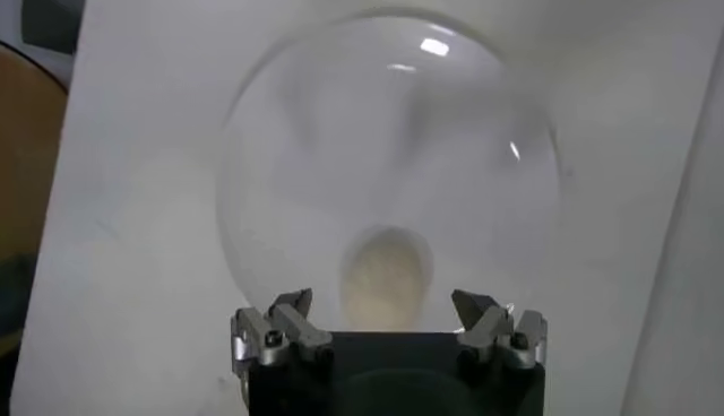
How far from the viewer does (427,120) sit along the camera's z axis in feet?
1.141

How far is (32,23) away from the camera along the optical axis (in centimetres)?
81.2

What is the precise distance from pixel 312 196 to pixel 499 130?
187 millimetres

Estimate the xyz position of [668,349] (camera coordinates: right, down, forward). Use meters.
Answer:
(0.302, 0.140, 0.368)

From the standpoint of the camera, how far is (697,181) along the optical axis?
373 millimetres

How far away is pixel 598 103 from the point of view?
0.367 meters

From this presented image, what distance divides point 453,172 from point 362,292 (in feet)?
0.476

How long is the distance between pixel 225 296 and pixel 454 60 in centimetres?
30.4

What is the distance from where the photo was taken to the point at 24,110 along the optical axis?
81.5 centimetres

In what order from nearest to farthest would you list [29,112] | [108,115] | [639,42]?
1. [108,115]
2. [639,42]
3. [29,112]

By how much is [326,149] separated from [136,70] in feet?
0.600

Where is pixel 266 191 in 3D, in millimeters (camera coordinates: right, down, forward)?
(-92, -17, 341)

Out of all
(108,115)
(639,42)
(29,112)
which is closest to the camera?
(108,115)

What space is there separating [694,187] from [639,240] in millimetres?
74

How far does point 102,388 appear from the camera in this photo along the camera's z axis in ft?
1.135

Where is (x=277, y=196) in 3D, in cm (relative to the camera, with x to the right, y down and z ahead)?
(-8.2, -1.2, 34.3)

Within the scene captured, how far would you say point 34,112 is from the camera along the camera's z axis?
0.820m

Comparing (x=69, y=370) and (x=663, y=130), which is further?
(x=663, y=130)

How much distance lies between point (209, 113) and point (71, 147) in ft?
0.411

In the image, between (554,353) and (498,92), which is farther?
(554,353)

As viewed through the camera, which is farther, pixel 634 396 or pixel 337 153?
pixel 634 396

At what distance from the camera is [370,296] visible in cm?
35.9

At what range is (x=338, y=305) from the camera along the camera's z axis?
0.357 metres
